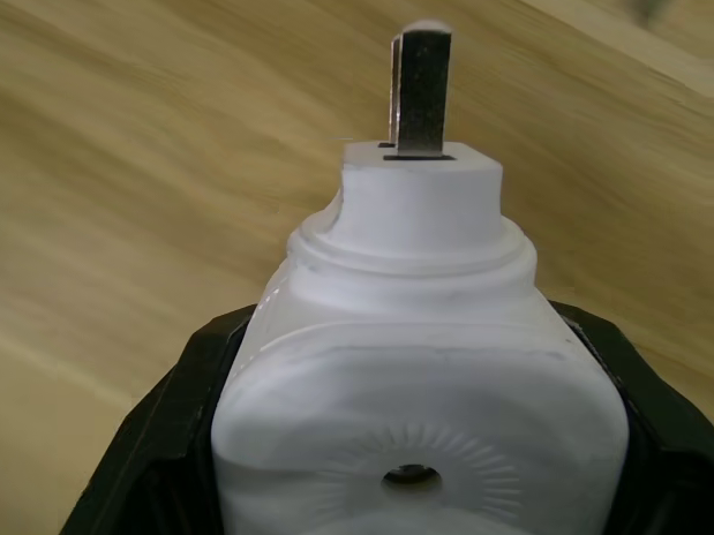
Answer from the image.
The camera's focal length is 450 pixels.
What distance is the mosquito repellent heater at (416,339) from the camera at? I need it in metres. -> It's 0.058 m away.
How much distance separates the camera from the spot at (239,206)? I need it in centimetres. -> That's 12.5 cm.
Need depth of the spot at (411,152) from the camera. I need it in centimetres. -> Its depth is about 7.1 cm.
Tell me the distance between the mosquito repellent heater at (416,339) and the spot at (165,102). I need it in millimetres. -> 103 mm
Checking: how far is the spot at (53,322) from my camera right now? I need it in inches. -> Roughly 5.2 in.
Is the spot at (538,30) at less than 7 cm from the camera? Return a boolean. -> False
